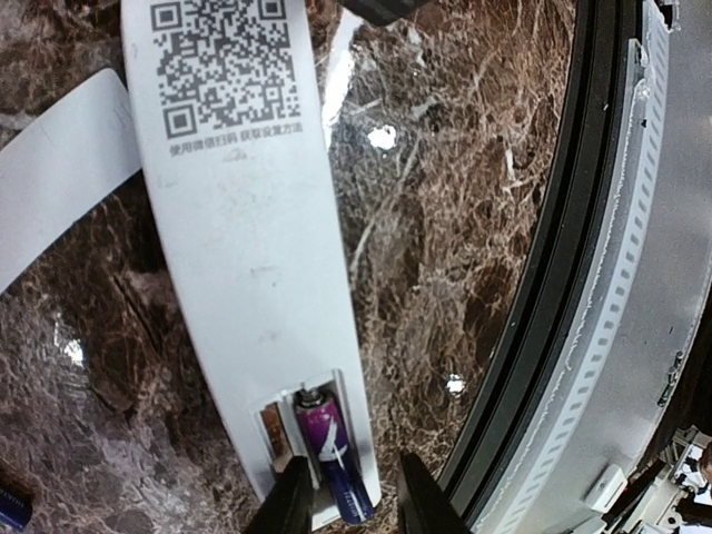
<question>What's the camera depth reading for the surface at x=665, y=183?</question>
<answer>20.2 centimetres</answer>
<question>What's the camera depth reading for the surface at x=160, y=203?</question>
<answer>6.0 centimetres</answer>
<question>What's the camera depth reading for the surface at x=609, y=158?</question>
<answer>15.6 centimetres</answer>
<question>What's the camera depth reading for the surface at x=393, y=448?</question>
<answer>13.4 centimetres</answer>
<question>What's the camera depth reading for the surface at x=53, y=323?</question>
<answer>7.2 centimetres</answer>
